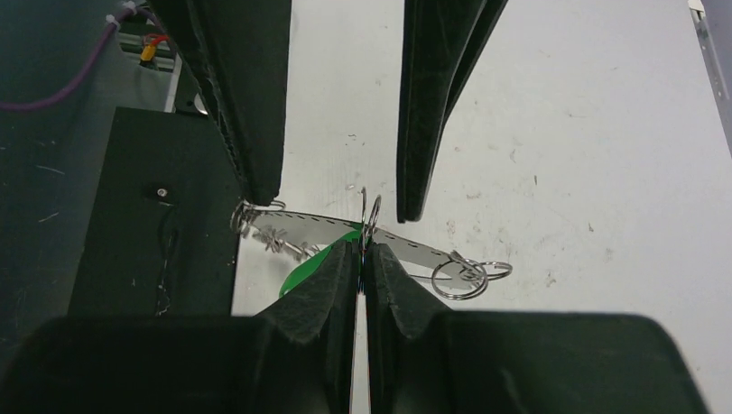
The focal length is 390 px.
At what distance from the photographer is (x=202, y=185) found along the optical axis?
39.0cm

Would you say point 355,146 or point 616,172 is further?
point 616,172

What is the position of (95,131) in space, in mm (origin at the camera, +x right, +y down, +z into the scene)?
(-266, -74, 382)

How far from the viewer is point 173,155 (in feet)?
1.280

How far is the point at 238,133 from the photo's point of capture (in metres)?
0.095

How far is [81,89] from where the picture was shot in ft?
1.278

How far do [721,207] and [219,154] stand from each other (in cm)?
69.0

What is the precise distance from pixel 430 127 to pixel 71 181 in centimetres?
40.1

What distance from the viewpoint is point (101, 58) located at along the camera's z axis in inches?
15.87

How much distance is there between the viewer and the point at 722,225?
552mm

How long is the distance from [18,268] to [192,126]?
0.633ft

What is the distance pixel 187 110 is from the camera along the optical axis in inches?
15.89

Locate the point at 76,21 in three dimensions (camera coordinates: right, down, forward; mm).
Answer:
(-306, -196, 408)

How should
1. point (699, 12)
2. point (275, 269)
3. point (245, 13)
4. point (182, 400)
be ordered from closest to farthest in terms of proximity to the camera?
point (182, 400)
point (245, 13)
point (275, 269)
point (699, 12)

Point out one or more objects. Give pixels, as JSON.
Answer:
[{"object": "wire ring", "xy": [375, 209]}]

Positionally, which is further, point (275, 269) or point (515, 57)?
point (515, 57)

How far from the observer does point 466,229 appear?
1.472ft
